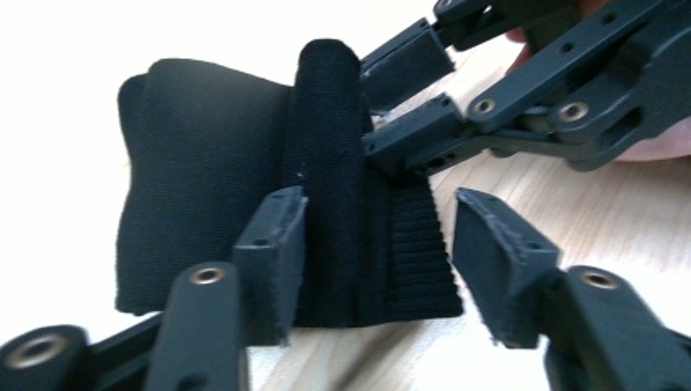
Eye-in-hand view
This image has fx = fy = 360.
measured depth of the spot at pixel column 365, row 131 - 0.133 meters
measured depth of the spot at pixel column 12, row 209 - 0.128 meters
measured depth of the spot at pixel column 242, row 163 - 0.119 meters
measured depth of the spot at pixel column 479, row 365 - 0.110 meters
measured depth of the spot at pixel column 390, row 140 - 0.113 meters
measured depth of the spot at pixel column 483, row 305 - 0.080 meters
